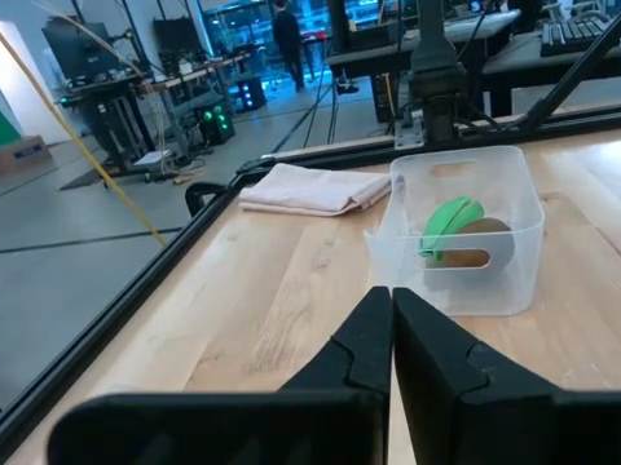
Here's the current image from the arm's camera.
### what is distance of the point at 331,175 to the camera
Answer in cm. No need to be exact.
69

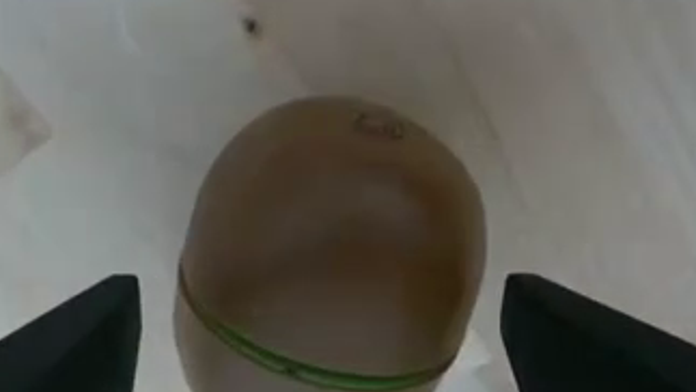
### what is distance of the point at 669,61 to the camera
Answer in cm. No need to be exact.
14

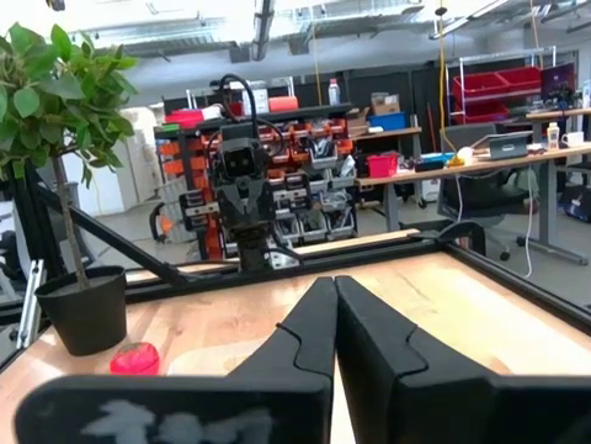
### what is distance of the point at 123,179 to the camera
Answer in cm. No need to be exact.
508

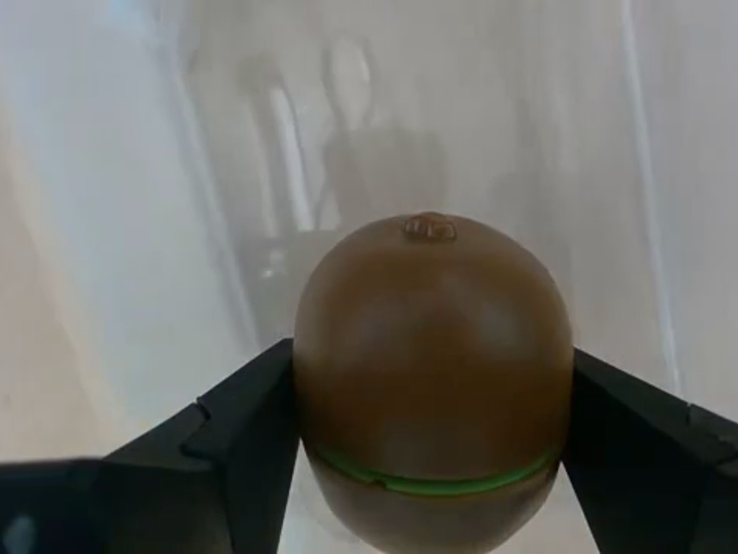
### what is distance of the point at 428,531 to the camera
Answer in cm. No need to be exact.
8

